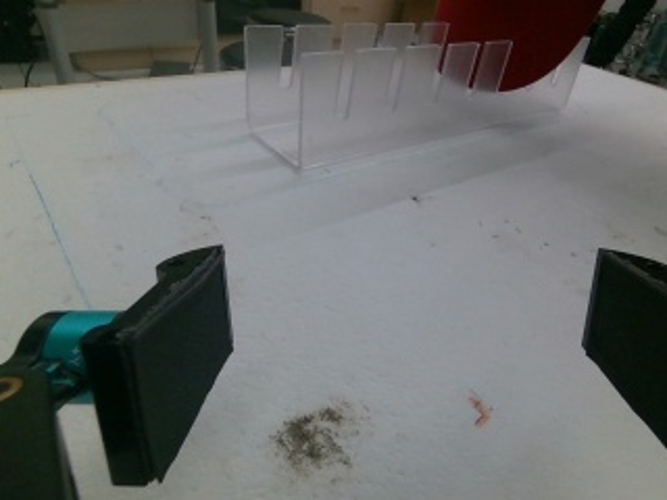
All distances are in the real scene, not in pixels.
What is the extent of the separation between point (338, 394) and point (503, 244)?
0.127 m

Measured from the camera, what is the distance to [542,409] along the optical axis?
0.496 feet

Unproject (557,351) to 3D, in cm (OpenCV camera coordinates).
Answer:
(8.9, 4.0, 17.3)

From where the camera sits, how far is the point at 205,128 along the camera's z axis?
0.315 metres

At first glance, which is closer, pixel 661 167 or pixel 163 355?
pixel 163 355

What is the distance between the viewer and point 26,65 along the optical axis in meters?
2.203

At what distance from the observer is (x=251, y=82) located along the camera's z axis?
0.295 m

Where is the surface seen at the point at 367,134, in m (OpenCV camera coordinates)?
(0.022, -0.074, 0.289)

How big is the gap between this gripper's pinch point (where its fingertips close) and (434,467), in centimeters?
6.2

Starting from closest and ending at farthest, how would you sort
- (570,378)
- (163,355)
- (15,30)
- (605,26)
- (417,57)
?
(163,355)
(570,378)
(417,57)
(15,30)
(605,26)

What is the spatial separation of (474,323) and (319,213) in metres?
0.100

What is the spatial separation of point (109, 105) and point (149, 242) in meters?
0.178

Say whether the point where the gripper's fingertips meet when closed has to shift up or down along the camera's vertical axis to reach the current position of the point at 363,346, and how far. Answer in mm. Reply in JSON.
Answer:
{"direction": "down", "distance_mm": 29}

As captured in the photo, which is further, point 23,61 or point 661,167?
point 23,61

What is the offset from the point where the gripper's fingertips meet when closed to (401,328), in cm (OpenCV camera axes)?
(1.0, 2.3, 6.4)

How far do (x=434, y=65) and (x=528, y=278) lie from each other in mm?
159

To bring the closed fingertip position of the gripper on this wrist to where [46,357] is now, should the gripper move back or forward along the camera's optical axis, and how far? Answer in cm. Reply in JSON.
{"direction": "back", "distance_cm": 3.8}

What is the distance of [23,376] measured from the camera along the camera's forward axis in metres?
0.067

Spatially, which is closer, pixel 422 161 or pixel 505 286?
pixel 505 286

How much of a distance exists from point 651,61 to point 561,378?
4190mm

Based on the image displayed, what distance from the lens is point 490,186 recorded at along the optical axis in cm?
28.1

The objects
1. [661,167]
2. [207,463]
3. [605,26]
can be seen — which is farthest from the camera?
[605,26]

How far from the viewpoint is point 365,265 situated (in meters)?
0.207

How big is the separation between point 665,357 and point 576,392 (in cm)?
9.5

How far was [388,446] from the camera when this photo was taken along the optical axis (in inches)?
5.40

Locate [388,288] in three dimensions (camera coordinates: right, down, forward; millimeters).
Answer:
(24, 17, 195)

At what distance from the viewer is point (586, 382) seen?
6.36 inches
